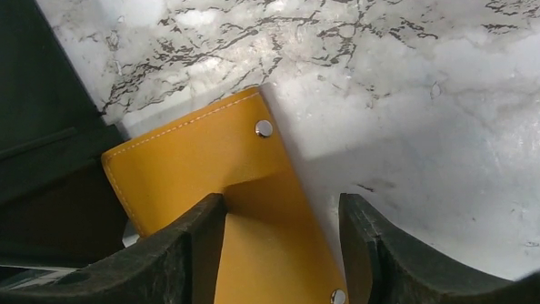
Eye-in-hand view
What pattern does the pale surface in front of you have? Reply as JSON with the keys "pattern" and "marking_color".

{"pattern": "marble-like veining", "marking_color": "dark grey"}

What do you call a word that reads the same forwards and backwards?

A palindrome

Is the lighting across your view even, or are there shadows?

The lighting is uneven, with soft shadows falling over parts of the scene.

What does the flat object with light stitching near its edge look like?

It looks like a flat orange-tan leather or leather-like item, perhaps a case or wallet, with round metal studs.

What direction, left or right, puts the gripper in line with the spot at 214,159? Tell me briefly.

The spot at 214,159? left.

